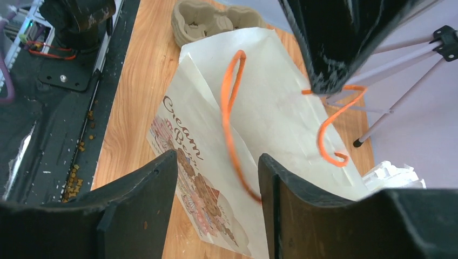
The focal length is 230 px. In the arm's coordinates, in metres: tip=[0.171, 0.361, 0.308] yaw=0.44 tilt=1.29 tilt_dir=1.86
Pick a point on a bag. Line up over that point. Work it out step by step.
Bag: pixel (278, 116)
Where the gripper would land: (147, 195)
Offset right in the picture ~ 0.117 m
Offset up in the picture ~ 0.083 m
Picture right, in the arm's axes = (cos(yaw), sin(yaw)) = (cos(0.44), sin(0.44)) = (0.905, 0.426)
Picture up, in the arm's axes = (-sin(yaw), cos(yaw)) = (-0.426, 0.905)
Move = offset right * picture right + offset up * picture up = 0.117 * (0.905, 0.426) + 0.083 * (-0.426, 0.905) = (0.071, 0.125) m
Goal = tip + move = (0.171, 0.361) + (0.071, 0.125) = (0.242, 0.486) m
Distance to move = sqrt(0.071**2 + 0.125**2) = 0.144 m
Already lined up (within 0.02 m)? 0.144 >= 0.02, so no
